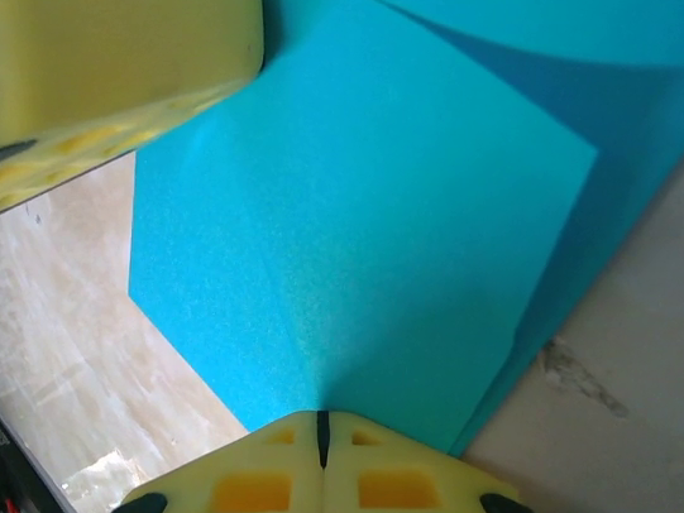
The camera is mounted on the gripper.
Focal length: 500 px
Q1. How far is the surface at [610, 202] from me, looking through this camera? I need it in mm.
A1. Close to 53 millimeters.

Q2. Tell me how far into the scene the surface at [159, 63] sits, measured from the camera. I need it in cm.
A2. 5.9 centimeters or so.

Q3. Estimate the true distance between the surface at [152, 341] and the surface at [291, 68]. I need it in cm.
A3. roughly 9.4 centimeters

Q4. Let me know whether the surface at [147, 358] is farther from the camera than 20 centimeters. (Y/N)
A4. N

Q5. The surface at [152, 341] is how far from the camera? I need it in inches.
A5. Roughly 5.4 inches.

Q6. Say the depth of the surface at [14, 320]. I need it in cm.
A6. Depth: 24.0 centimeters.

